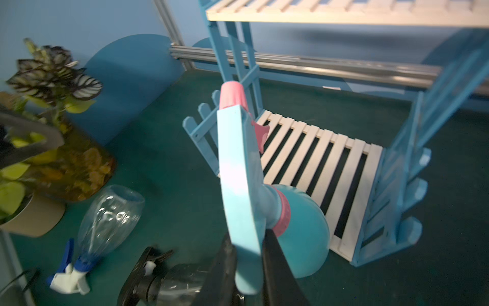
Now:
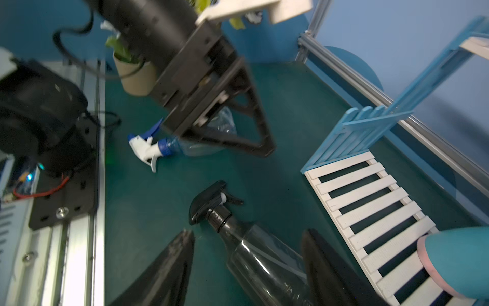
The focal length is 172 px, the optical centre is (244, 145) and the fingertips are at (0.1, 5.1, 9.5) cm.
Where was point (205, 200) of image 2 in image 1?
[127, 286]
